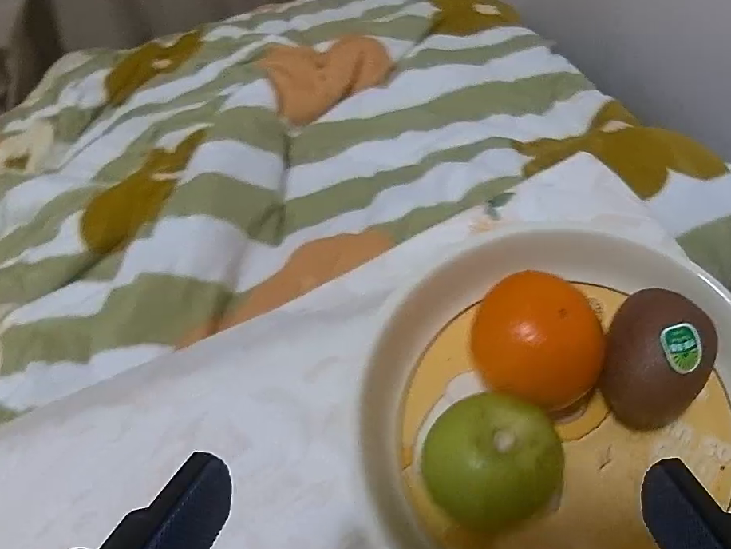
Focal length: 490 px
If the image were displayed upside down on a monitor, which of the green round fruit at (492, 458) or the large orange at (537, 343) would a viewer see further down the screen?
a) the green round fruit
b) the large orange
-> b)
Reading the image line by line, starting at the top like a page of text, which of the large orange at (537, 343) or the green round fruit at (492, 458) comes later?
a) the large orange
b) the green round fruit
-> b)
